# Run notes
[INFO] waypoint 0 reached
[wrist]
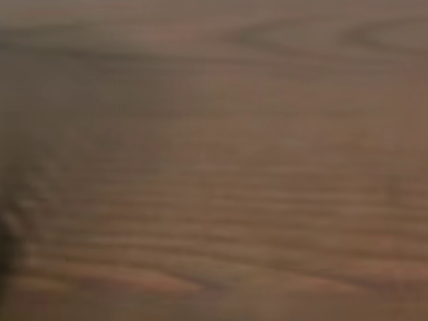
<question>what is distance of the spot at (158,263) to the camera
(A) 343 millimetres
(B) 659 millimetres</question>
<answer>A</answer>
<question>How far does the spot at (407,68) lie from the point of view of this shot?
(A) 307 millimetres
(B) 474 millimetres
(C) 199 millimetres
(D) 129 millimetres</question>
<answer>B</answer>
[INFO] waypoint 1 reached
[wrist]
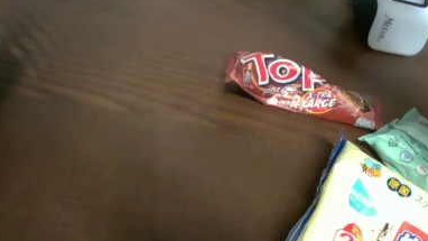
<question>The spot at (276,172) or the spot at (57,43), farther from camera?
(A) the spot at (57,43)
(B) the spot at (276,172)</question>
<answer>A</answer>
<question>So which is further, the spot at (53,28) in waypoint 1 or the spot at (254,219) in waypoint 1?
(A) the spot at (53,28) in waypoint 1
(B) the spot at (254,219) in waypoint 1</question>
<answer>A</answer>
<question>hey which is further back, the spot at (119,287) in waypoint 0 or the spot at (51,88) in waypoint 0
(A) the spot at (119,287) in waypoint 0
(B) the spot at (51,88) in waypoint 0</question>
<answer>B</answer>
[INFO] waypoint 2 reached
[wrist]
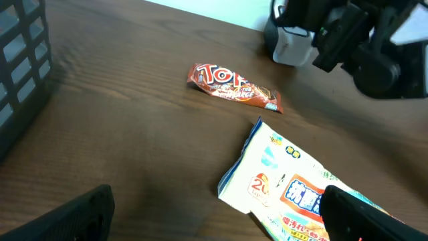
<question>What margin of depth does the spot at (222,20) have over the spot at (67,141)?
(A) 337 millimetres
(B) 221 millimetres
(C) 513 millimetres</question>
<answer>A</answer>
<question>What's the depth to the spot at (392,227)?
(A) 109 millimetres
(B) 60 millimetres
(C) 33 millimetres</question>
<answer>B</answer>
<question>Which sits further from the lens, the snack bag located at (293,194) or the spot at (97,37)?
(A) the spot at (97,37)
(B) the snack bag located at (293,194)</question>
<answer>A</answer>
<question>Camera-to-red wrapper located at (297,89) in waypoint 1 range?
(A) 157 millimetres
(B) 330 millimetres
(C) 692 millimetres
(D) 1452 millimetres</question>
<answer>B</answer>
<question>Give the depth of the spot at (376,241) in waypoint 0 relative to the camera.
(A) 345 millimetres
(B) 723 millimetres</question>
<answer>A</answer>
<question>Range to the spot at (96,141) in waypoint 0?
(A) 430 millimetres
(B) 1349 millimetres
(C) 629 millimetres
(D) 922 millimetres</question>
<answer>A</answer>
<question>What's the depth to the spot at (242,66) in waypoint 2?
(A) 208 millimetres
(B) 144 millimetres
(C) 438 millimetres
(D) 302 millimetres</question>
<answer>C</answer>
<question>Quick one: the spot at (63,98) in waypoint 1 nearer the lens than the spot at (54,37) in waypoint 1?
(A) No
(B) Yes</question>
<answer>B</answer>
